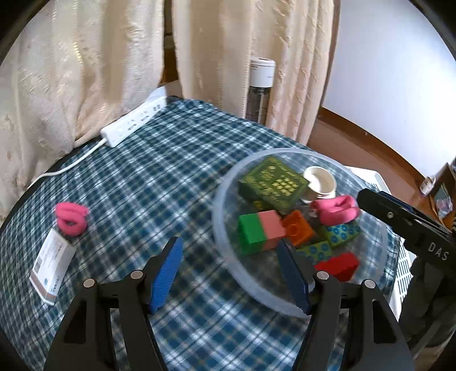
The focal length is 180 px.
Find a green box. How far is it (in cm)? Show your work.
Position in the image: (273, 186)
Edges: (252, 170), (295, 205)
Size in pixels = sqrt((295 - 252)^2 + (205 - 170)^2) = 55 px
Physical size ≈ 6.5 cm
Distance = focal length * physical size / size in pixels = 180 * 6.5 / 55 = 21.3 cm
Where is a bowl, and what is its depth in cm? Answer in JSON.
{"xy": [257, 272], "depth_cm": 16.8}
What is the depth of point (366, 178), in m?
0.447
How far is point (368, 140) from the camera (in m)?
1.778
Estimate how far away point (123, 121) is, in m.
0.306
